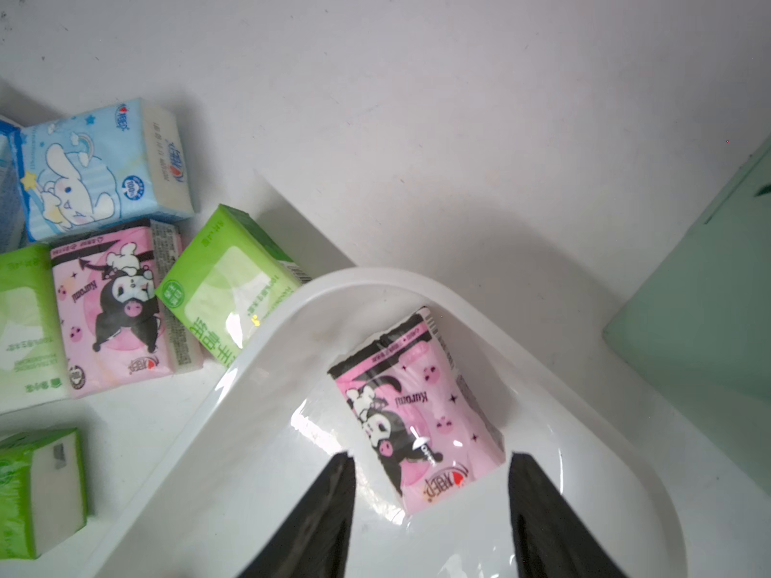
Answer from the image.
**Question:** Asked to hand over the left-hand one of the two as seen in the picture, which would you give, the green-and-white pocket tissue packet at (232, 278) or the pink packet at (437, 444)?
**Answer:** The green-and-white pocket tissue packet

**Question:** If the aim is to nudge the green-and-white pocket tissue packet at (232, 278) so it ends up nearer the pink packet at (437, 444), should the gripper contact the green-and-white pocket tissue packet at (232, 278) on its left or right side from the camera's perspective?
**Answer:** Left

